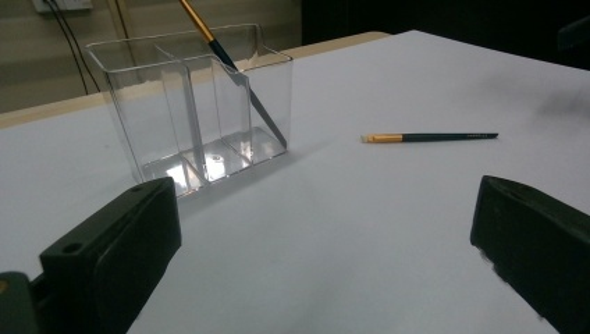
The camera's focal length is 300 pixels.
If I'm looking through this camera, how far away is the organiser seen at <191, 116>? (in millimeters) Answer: 198 millimeters or so.
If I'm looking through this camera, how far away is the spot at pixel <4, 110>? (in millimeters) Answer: 1105 millimeters or so.
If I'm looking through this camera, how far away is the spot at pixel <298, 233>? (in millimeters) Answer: 207 millimeters or so.
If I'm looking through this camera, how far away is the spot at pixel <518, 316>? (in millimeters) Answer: 166 millimeters or so.
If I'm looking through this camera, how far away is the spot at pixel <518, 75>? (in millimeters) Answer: 469 millimeters or so.
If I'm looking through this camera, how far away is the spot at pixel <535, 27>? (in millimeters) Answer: 1029 millimeters or so.
